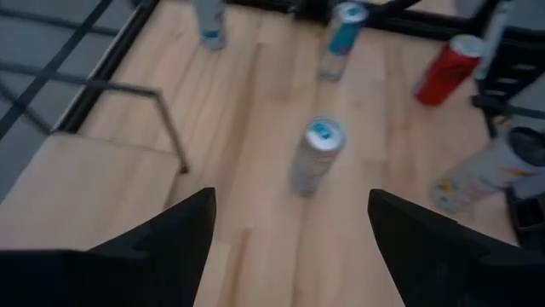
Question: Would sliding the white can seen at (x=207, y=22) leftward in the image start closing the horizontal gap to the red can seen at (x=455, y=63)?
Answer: No.

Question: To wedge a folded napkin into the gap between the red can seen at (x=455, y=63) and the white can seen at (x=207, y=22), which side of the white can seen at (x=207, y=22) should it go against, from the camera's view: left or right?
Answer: Right.

